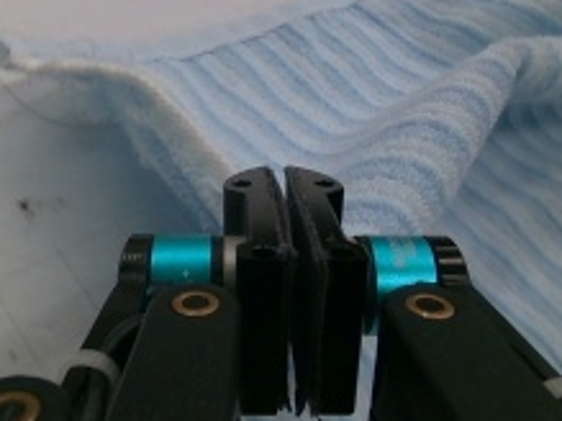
depth of the spot at pixel 298,83 (centimetres) ... 23
the spot at pixel 324,293–the spot at pixel 553,342 distance (centimetres) ... 15
camera range to the spot at pixel 553,342 (centimetres) ... 20
measured depth of the spot at pixel 214,93 (centimetres) ... 21
depth at the spot at pixel 324,293 (centimetres) ... 8
dist the spot at pixel 360,42 to the spot at pixel 160,55 (centimetres) ... 10
the spot at pixel 160,55 vs the spot at pixel 332,370 closest ... spot at pixel 332,370
Euclidean the spot at pixel 298,83–the spot at pixel 214,93 (centimetres) ... 4
